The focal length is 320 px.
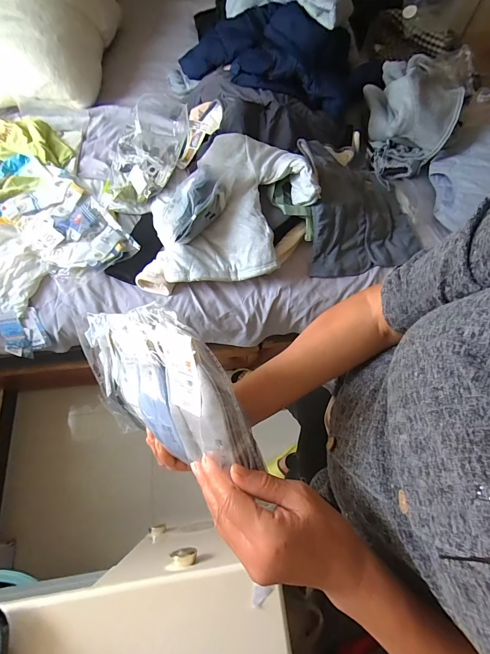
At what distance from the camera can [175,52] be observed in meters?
1.32

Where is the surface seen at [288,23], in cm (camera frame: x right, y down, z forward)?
(13.8, -96.3, 100.3)

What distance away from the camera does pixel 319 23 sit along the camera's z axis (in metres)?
0.99

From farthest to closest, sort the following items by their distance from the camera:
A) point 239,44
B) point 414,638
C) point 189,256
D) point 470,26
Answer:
1. point 470,26
2. point 239,44
3. point 189,256
4. point 414,638

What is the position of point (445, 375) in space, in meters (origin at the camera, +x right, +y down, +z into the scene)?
(0.128, 0.031, 0.202)

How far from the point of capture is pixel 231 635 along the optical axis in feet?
1.81

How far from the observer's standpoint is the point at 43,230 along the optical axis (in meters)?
0.90

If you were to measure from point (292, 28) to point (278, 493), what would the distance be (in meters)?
1.33

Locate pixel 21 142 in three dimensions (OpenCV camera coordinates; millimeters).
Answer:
(-714, -587, 1009)

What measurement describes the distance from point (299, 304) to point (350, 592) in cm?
71.8

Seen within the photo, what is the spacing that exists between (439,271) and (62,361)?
1098 millimetres

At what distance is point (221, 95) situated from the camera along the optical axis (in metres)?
0.96

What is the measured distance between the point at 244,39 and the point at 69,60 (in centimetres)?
58.6

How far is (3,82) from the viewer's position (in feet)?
3.29

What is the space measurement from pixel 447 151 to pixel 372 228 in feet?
1.26

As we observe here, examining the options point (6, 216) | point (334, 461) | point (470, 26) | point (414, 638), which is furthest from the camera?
point (470, 26)

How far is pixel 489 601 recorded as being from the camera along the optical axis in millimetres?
164

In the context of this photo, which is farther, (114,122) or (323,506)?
(114,122)

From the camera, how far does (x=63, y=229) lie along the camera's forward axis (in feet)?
2.92

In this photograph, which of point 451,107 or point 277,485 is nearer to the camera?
point 277,485

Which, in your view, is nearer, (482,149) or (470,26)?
(482,149)

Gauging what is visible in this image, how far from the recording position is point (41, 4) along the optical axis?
3.185 feet

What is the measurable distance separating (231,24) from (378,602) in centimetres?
145.9
